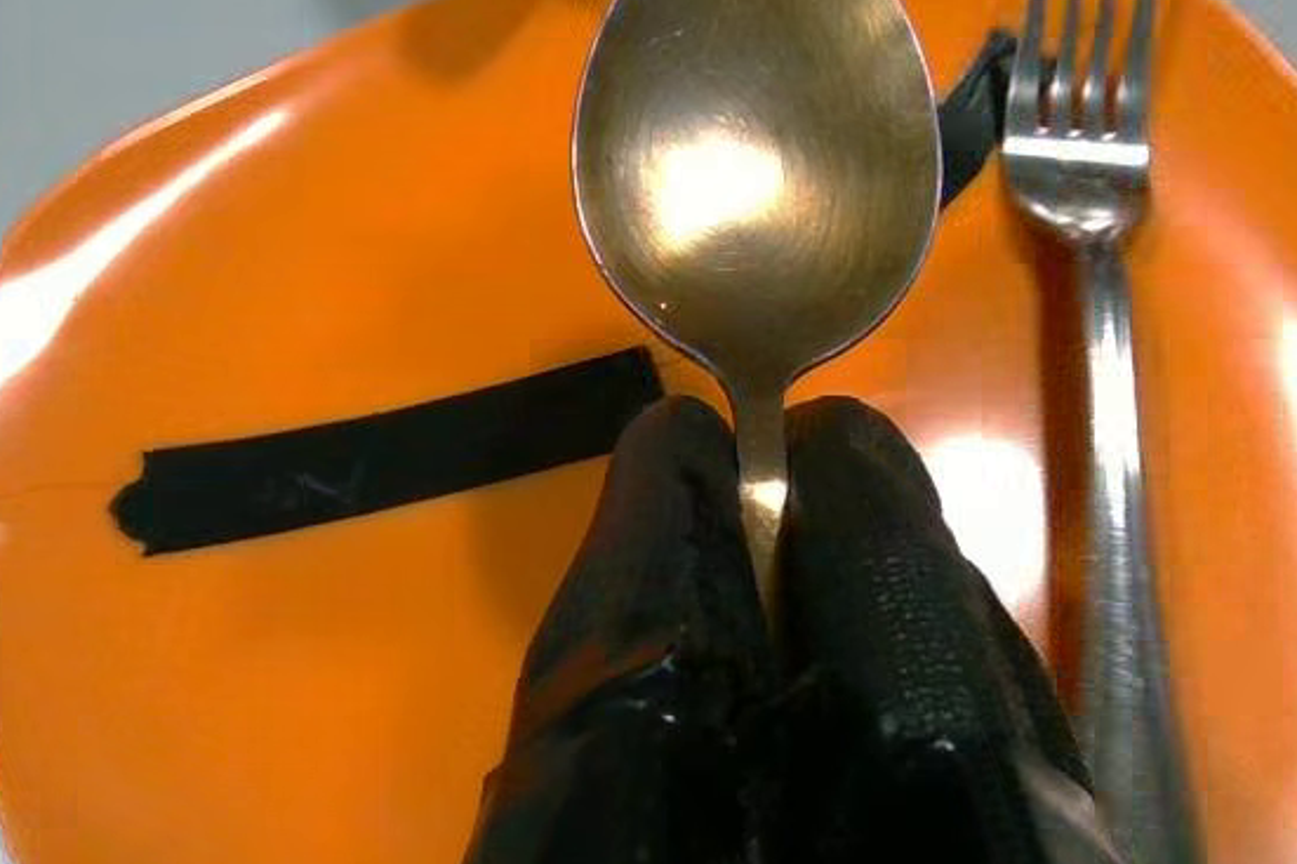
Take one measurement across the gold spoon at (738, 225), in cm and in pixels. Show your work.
Real size: about 4.1 cm
Endpoints: (573, 152), (902, 299)
Size in pixels = sqrt((902 - 573)^2 + (299 - 152)^2) = 360 px
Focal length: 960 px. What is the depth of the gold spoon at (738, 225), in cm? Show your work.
Depth = focal length * real size / size in pixels = 960 * 4.1 / 360 = 10.9 cm
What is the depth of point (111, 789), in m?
0.121
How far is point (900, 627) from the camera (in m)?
0.063
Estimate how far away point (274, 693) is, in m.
0.129
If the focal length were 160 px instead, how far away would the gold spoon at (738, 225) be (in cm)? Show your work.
Depth = focal length * real size / size in pixels = 160 * 4.1 / 360 = 1.8 cm
